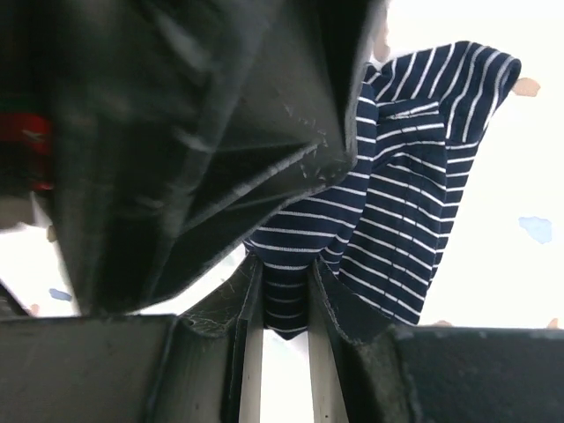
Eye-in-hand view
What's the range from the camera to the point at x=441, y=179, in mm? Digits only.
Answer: 135
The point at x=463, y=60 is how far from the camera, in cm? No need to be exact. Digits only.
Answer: 13
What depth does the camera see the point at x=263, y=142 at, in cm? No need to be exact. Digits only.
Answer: 7
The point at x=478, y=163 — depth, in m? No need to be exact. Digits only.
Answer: 0.15
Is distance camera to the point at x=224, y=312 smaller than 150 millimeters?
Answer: Yep
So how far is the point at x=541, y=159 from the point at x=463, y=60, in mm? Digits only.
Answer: 56
